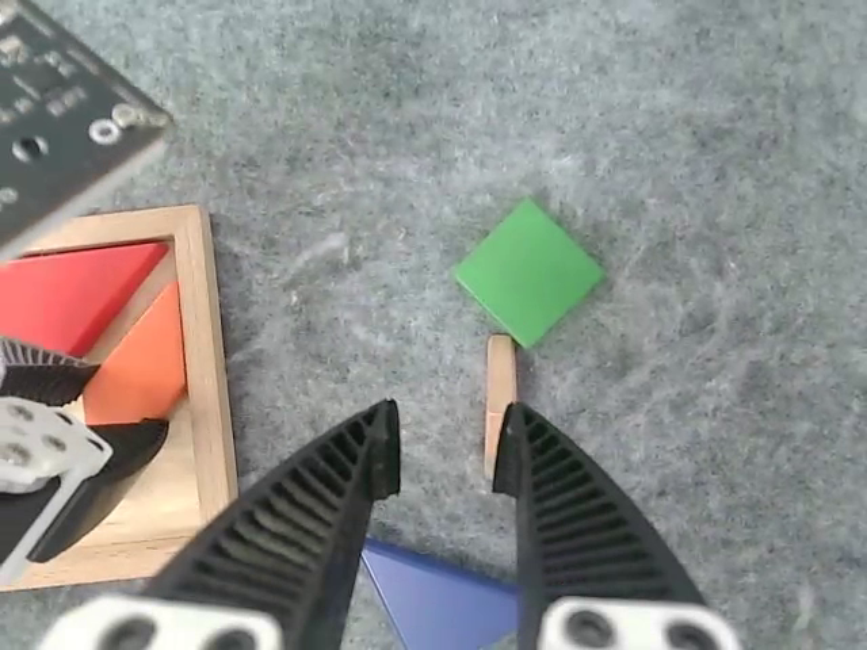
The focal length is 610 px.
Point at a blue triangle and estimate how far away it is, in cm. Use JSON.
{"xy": [442, 597], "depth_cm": 19.6}
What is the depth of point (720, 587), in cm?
19.9
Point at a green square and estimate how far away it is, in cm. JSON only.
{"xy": [530, 271], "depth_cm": 19.8}
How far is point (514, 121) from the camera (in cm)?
20.9
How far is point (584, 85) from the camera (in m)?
0.208
